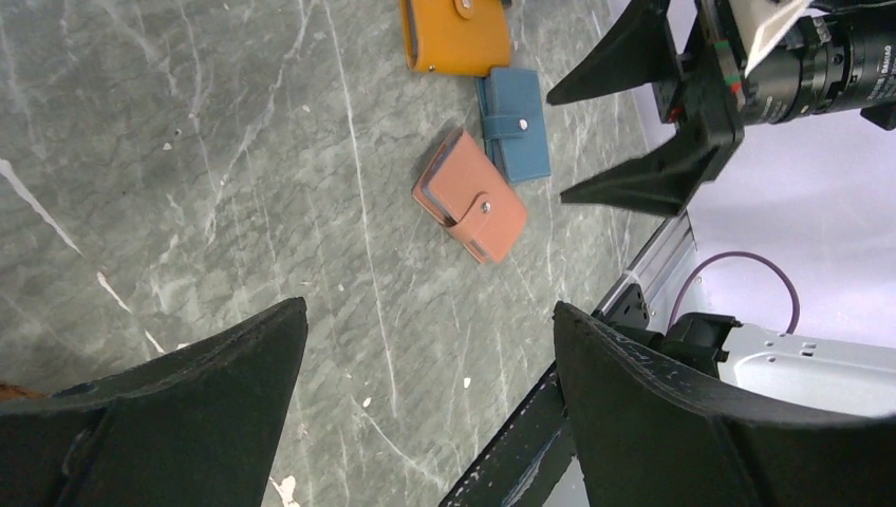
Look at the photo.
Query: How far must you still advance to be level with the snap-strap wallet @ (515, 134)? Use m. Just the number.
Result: 0.270
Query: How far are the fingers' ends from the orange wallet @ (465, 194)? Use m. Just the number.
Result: 0.243
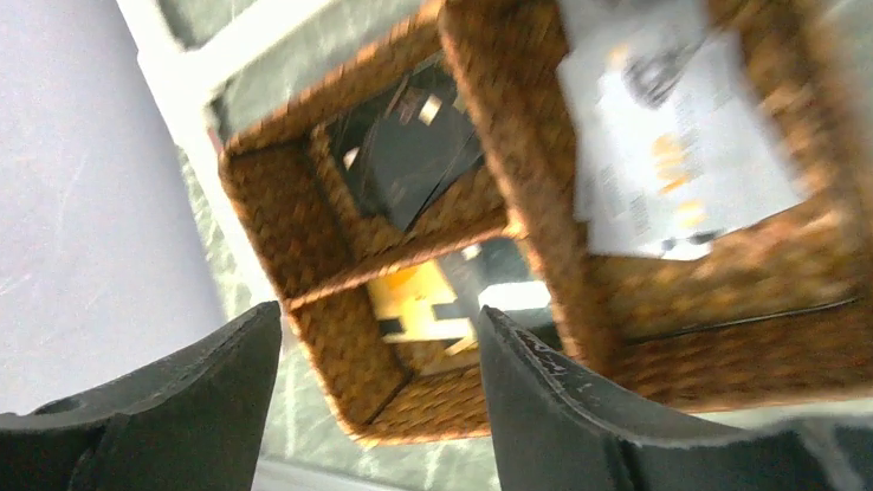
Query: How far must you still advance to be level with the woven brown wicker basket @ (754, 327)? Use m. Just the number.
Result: 0.047
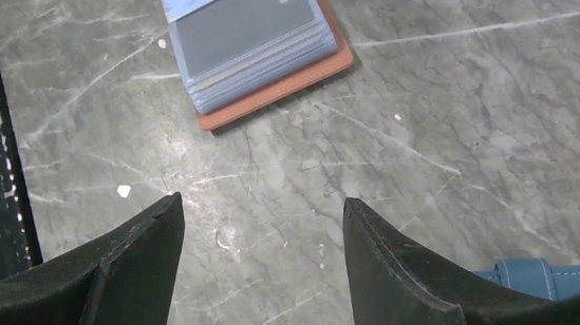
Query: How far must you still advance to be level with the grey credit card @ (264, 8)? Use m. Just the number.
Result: 0.171
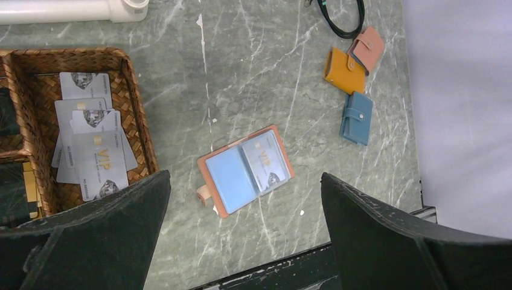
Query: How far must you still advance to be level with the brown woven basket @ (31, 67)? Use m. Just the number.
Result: 0.175
